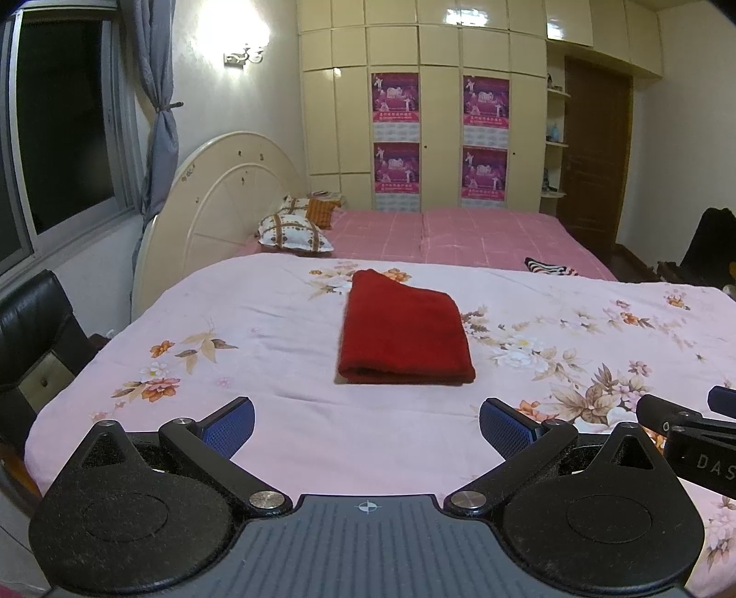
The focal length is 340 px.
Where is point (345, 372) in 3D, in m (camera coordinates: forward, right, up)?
(0.534, -0.041, -0.084)

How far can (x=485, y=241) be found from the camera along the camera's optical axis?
1642mm

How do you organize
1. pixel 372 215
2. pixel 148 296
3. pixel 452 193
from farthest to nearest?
pixel 452 193 > pixel 372 215 > pixel 148 296

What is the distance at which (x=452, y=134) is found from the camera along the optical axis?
8.024ft

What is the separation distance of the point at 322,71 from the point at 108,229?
2209 mm

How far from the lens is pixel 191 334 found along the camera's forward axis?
63.4 cm

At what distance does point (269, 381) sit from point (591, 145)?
11.738ft

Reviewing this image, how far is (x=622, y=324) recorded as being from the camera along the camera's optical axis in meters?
0.634

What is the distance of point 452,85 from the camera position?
2.219 metres

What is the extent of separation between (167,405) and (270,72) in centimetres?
231.7

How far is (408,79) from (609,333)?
8.278 feet

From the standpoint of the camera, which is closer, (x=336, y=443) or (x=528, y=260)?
(x=336, y=443)

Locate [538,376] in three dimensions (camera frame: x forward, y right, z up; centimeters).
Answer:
(52.3, 28.0, -9.8)

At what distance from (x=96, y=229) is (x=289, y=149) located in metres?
1.766

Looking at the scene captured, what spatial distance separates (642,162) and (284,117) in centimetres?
338.4

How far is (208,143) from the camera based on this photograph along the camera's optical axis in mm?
1348

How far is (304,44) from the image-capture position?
2138mm

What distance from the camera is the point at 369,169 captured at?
8.862ft

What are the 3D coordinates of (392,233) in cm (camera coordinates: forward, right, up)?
(196.9, 12.3, 49.0)

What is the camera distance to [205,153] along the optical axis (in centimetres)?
133.9

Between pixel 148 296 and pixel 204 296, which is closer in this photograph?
pixel 204 296

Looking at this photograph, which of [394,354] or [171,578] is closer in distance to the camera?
[171,578]

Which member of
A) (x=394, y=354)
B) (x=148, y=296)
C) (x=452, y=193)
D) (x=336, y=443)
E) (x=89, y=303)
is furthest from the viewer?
(x=452, y=193)
